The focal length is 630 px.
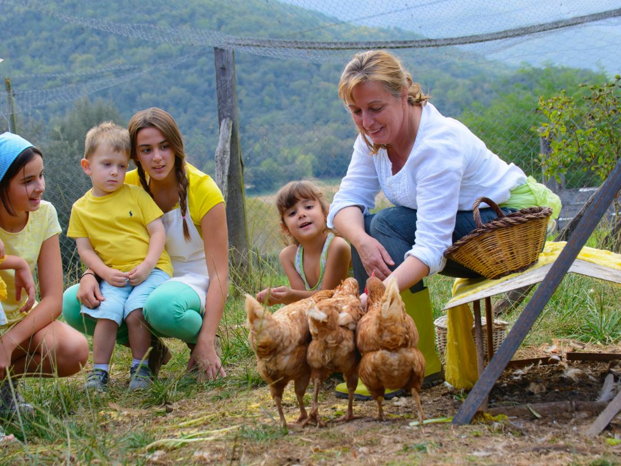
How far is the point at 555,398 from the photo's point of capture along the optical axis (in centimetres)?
292

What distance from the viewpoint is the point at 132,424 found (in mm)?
2765

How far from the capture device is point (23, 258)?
3.06 meters

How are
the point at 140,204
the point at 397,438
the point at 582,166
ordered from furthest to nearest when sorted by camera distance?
the point at 582,166, the point at 140,204, the point at 397,438

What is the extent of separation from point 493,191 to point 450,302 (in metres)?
0.68

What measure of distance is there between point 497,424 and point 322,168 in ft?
16.3

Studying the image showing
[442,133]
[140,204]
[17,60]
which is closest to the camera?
[442,133]

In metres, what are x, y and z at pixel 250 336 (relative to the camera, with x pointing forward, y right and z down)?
(2.42, -0.23, 0.40)

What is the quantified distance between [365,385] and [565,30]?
4188 mm

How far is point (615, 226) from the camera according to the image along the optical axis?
4.85 meters

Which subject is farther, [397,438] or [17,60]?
[17,60]

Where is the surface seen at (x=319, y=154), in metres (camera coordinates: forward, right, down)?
(7.19, 0.10, -0.90)

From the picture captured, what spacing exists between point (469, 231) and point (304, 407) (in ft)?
3.70

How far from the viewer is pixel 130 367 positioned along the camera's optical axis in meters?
3.88

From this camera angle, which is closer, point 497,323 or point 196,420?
point 196,420

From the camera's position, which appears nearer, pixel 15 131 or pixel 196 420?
pixel 196 420

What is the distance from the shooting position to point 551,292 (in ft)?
7.70

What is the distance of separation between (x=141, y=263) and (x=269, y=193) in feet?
10.7

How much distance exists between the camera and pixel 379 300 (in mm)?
2593

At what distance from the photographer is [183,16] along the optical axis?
692cm

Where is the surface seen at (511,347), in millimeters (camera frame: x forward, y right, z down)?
(2376, 752, 429)

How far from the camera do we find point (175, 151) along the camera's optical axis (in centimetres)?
368

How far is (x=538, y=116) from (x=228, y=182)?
15.5 ft
